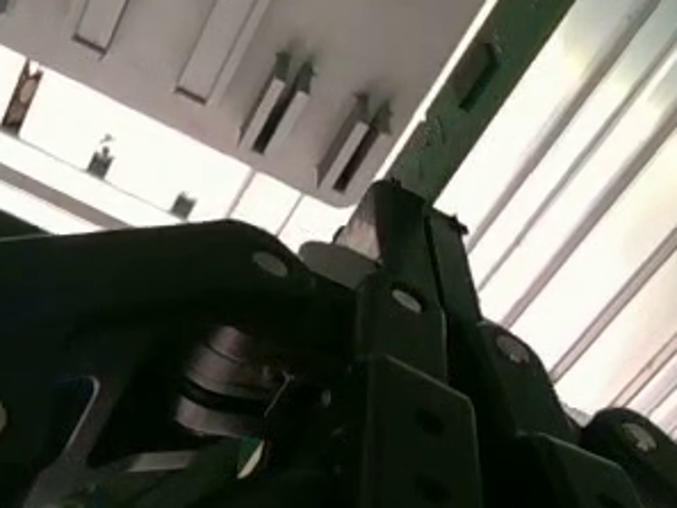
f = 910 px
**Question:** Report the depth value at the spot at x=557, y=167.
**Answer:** 39.2 centimetres.

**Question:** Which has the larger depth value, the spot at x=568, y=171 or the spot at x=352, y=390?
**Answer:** The spot at x=568, y=171.

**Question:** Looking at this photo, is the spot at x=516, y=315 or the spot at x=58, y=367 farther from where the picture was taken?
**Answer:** The spot at x=516, y=315.

